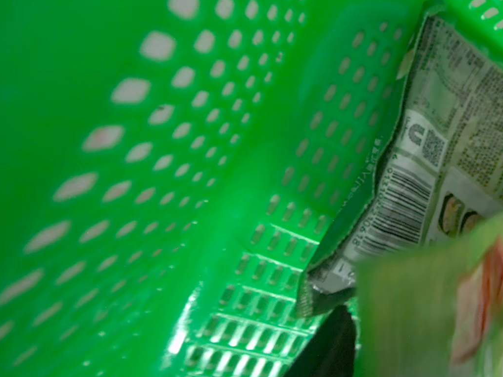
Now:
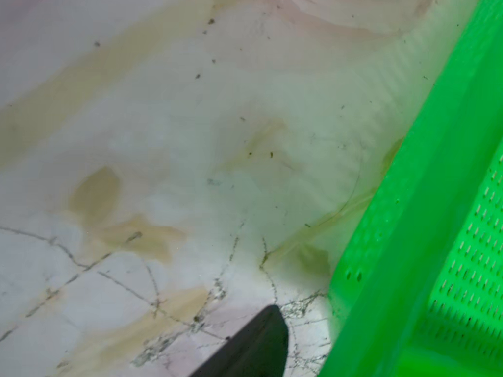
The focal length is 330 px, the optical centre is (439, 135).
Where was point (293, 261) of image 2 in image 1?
out of view
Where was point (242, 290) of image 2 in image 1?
out of view
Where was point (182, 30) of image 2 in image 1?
out of view
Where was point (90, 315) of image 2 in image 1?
out of view
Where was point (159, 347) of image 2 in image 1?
out of view
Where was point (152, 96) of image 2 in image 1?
out of view
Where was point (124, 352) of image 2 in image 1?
out of view
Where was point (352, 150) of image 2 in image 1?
out of view
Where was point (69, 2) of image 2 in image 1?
out of view
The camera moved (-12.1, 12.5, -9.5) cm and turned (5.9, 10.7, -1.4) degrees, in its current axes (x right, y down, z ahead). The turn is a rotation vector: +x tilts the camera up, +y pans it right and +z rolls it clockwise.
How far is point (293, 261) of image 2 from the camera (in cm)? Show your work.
In image 1: out of view, so can't triangulate
Estimated depth ≈ 15.1 cm
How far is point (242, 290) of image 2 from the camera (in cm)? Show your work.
In image 1: out of view, so can't triangulate
Estimated depth ≈ 13.9 cm
